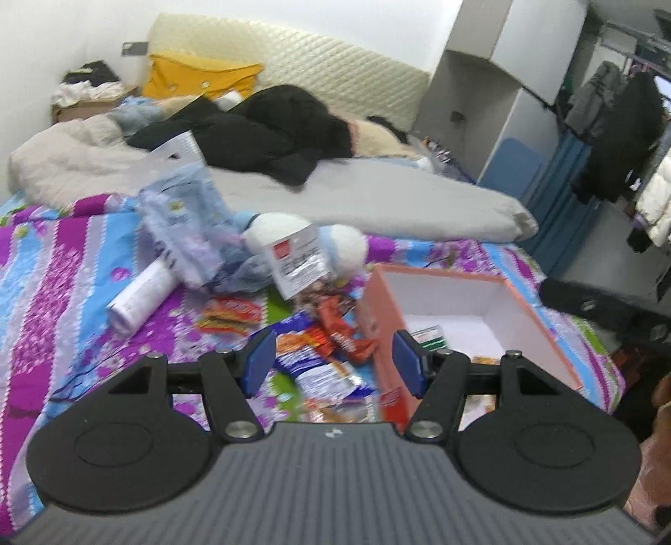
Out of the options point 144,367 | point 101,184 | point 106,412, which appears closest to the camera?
point 106,412

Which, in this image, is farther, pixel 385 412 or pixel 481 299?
pixel 481 299

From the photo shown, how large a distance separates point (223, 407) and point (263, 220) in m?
0.51

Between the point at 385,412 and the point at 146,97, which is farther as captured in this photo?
the point at 146,97

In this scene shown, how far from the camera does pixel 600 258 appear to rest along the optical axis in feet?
5.92

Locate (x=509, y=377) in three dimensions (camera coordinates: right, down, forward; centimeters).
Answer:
(5.2, 3.4, 7.8)

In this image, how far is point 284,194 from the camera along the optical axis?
760mm

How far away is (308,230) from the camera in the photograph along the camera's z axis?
1.746ft

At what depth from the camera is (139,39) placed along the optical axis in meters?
1.22

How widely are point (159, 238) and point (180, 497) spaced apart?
479 millimetres

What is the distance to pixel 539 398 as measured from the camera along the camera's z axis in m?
0.06

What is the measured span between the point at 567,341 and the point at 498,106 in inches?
68.49

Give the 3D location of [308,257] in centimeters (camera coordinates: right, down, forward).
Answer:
(-4.5, -1.1, 54.6)

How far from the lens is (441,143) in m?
2.16

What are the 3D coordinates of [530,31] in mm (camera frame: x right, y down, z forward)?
(1211, -1439, 1240)

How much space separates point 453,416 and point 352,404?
1.249 ft

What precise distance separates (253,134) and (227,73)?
992 millimetres

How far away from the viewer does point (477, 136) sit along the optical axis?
1954mm

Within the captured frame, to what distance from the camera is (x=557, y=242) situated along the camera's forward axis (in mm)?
2082

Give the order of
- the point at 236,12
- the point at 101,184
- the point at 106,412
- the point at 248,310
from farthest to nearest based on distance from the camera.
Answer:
the point at 236,12 > the point at 101,184 > the point at 248,310 > the point at 106,412

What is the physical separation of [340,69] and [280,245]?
5.391ft

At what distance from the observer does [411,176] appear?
1063mm
